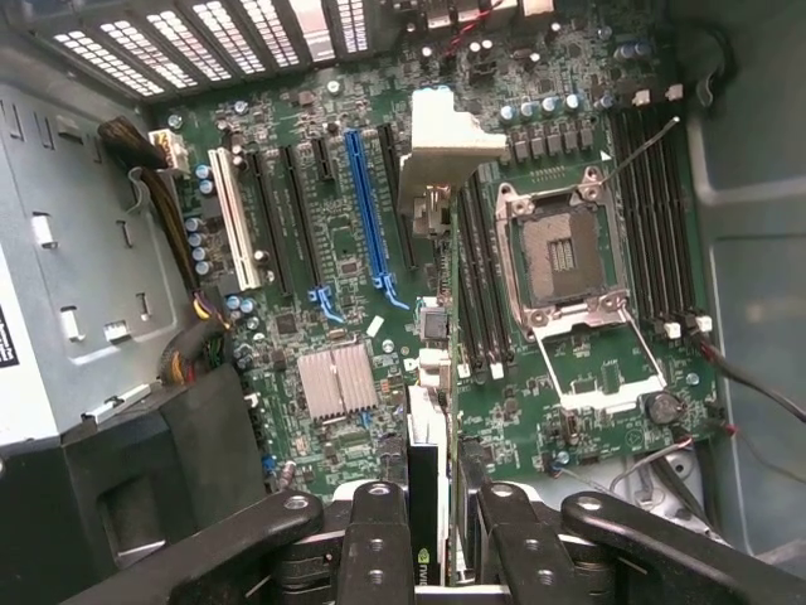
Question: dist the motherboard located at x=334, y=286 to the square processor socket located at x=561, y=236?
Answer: 14.9 cm

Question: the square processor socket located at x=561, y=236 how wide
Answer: 4.8 cm

